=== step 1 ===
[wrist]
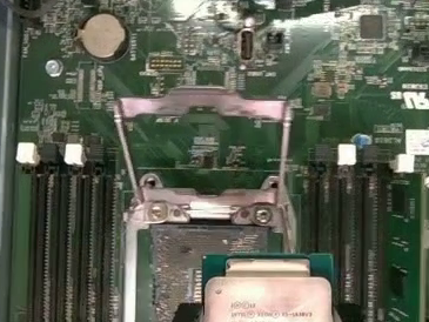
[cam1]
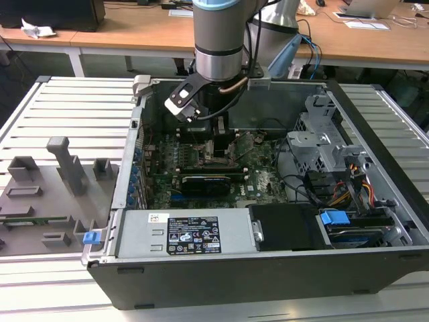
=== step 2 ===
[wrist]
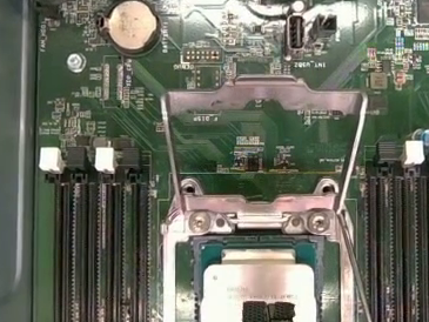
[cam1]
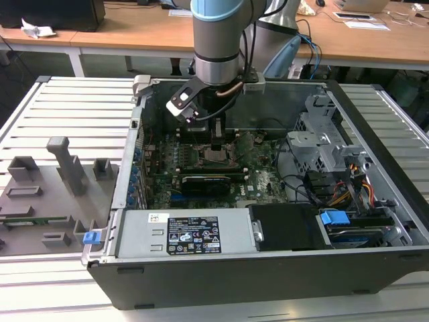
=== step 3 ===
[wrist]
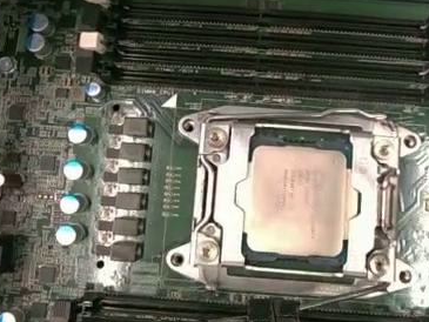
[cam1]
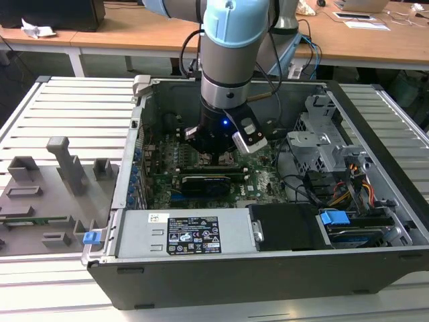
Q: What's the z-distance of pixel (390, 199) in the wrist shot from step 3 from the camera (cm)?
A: 18.6cm
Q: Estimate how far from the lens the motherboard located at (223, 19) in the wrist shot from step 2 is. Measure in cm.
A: 19.0cm
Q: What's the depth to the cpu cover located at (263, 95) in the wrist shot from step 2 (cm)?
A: 18.3cm
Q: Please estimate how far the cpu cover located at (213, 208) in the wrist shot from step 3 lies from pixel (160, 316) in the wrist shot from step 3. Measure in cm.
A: 4.8cm
